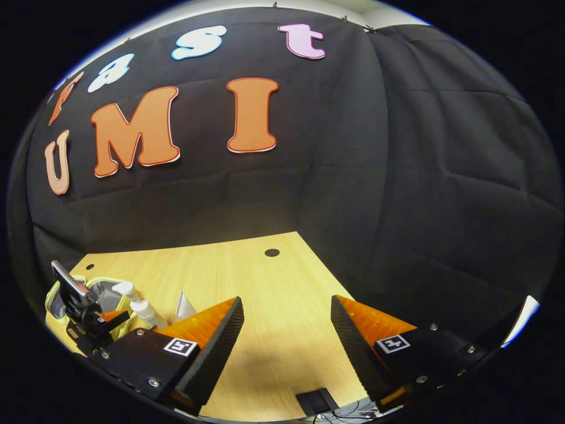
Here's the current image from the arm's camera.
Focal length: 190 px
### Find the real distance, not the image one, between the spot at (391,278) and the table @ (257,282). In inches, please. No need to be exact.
They're about 23 in apart.

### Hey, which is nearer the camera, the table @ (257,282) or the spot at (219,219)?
The table @ (257,282) is closer to the camera.

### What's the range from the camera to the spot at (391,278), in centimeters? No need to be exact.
Close to 68 cm.

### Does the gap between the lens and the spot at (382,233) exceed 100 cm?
no

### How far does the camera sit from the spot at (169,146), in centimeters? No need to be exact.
About 50 cm.

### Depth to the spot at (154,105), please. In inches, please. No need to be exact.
16 in.

